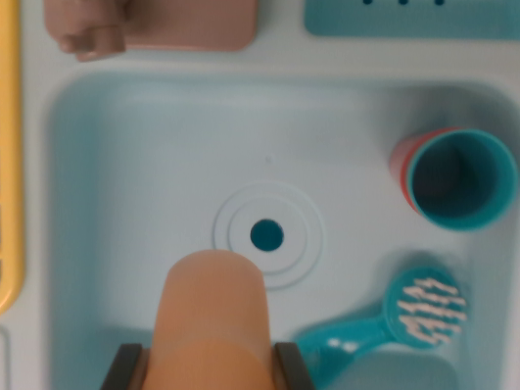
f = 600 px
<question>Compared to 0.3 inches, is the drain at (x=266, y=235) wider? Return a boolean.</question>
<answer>True</answer>
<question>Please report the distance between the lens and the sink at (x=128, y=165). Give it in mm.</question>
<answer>322</answer>
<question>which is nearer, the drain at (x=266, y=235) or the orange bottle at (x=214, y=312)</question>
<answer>orange bottle</answer>
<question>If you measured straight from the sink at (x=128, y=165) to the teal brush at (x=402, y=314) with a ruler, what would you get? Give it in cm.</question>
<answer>15.9</answer>
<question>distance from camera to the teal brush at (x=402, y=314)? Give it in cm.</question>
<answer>29.6</answer>
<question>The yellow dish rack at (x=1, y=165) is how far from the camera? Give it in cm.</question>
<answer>25.8</answer>
